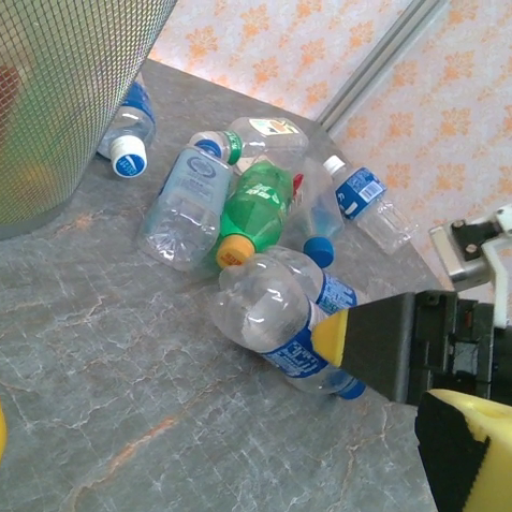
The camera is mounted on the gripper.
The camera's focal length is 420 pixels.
side offset from the jaws to the blue cap @ (318, 247)	4 inches to the right
finger-to-green bottle gap	12 inches
range to the blue cap @ (318, 247)	17 inches
